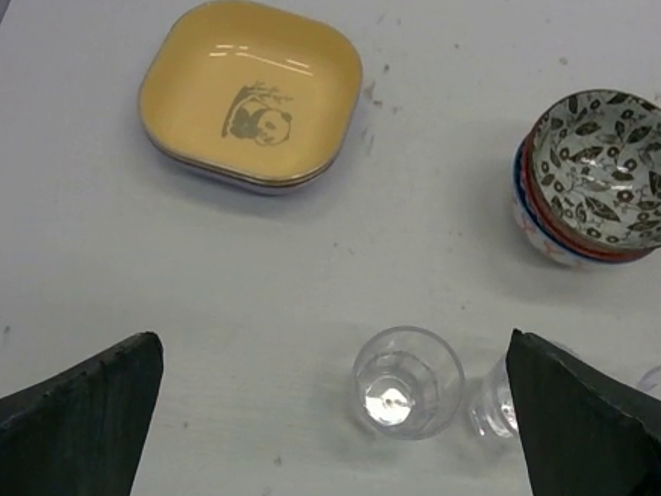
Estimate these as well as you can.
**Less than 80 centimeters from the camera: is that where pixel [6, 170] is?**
yes

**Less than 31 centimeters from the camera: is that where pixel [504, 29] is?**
no

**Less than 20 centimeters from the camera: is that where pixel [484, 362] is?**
no

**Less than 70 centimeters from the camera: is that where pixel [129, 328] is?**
yes

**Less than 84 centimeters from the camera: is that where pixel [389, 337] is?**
yes

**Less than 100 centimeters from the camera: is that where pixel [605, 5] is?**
yes

